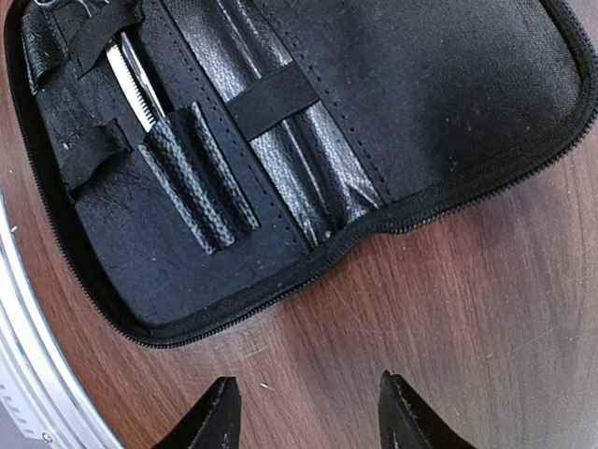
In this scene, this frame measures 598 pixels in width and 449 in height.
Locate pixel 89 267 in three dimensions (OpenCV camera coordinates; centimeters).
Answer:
(-9.4, 2.0, 11.6)

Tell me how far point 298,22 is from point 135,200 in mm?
92

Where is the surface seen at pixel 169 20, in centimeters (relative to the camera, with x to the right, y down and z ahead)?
(-5.6, -8.4, 10.5)

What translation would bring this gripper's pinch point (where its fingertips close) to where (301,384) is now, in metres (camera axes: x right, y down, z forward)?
(-0.003, 0.019, 0.040)

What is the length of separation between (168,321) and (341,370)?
0.256 feet

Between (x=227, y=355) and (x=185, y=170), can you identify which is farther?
(x=227, y=355)

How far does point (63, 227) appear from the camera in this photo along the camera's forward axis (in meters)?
0.112

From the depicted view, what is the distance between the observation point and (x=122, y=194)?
0.116 meters

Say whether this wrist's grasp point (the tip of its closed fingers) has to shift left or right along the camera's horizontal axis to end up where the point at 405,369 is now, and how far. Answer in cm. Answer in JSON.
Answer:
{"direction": "right", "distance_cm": 4.4}

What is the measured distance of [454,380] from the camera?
12.8cm

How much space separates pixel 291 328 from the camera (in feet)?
0.420

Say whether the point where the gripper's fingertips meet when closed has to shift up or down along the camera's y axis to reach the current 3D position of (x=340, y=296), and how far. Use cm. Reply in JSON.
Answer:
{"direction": "up", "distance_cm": 2.5}

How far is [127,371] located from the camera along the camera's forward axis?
137mm

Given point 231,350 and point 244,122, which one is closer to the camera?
point 244,122

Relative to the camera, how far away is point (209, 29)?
0.105m

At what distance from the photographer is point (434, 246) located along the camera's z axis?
12.0 centimetres

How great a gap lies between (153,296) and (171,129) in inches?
2.68

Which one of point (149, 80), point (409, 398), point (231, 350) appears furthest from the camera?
point (231, 350)

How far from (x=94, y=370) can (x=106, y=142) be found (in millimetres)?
126

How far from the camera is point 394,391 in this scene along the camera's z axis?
3.07 inches

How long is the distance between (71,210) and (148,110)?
5.8cm

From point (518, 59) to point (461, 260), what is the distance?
0.081 meters

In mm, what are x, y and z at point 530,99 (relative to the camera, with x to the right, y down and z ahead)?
(67, -36, 73)

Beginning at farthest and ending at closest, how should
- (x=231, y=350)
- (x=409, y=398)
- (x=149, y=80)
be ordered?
(x=231, y=350) > (x=149, y=80) > (x=409, y=398)

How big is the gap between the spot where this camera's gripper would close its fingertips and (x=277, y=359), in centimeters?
4.1

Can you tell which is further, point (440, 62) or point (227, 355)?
point (227, 355)

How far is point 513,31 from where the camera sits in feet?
0.219
